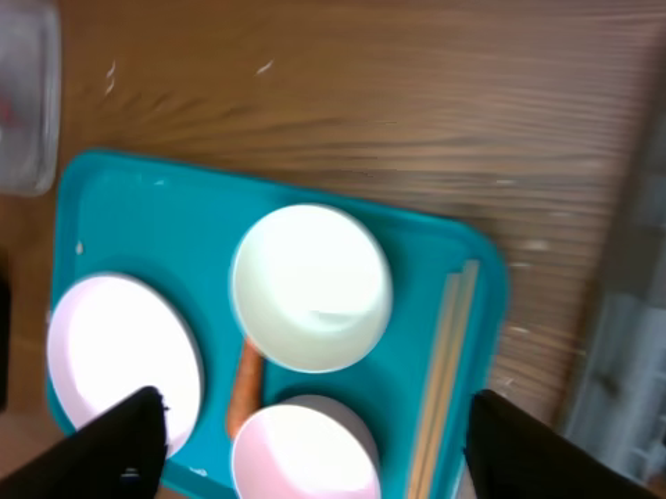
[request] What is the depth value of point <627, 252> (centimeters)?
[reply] 25.6 cm from the camera.
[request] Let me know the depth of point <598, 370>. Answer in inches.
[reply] I'd estimate 9.9 in.
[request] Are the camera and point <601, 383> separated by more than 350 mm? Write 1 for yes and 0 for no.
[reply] 0
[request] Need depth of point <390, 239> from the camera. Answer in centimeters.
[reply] Its depth is about 34.2 cm.
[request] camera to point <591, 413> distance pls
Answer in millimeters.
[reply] Close to 248 mm.
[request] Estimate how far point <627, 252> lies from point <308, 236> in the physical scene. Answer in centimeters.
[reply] It comes to 19.9 cm.
